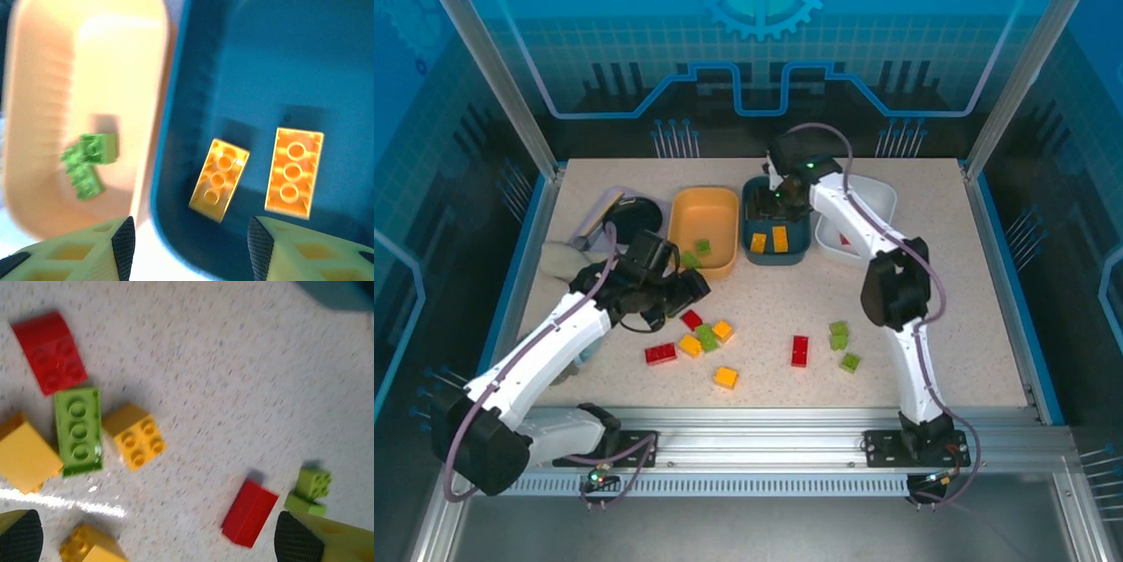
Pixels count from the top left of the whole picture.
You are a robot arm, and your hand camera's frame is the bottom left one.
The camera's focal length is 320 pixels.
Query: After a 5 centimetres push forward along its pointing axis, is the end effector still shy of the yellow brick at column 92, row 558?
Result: Yes
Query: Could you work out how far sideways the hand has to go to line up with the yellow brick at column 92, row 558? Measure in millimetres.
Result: 48 to the left
